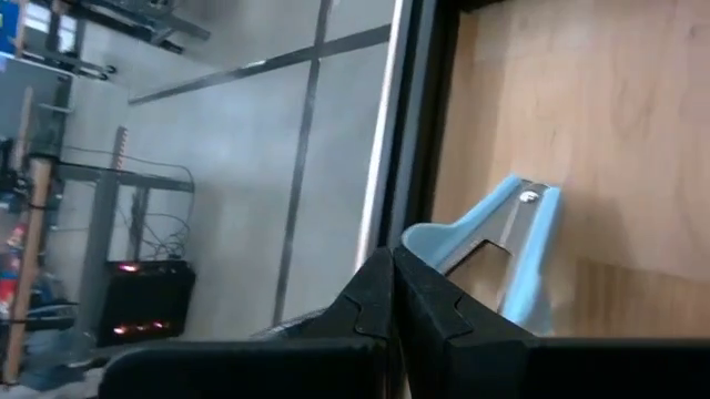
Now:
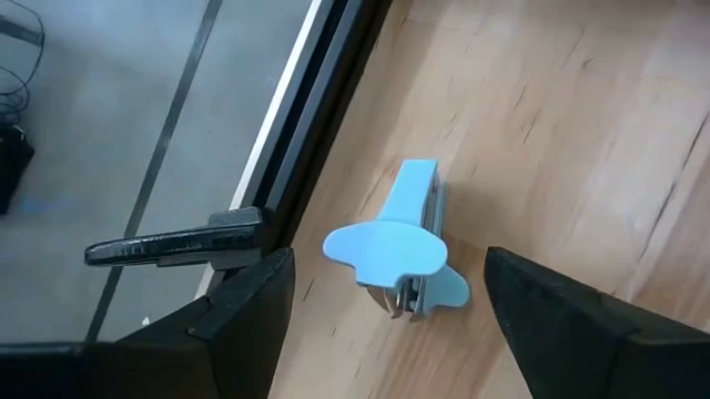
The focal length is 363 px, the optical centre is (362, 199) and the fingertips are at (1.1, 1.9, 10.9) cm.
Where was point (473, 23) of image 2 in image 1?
[542, 44]
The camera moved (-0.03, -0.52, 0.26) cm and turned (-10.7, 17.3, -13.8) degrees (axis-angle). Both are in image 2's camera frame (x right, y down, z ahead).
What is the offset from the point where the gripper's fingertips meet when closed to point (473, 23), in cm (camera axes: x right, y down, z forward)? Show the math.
Same point in image 1: (542, 44)
Lens distortion: small
Without the rotation = (542, 44) rotated by (10.7, -17.3, 13.8) degrees = (468, 15)
Parallax in y = 15 − 23 = -8 px, too small to triangulate
Estimated depth ≈ 13.9 cm
Right of the camera = (x − centre x) × depth ÷ focal length = (473 − 362) × 13.9 ÷ 363 = 4.3 cm
Down from the camera = (y − centre y) × depth ÷ focal length = (23 − 199) × 13.9 ÷ 363 = -6.7 cm
From the fingertips = (right, down, depth) − fingertips = (4.3, -6.7, 13.9) − (1.1, 1.9, 10.9) = (3.2, -8.6, 3.0) cm
Between the fingers? no
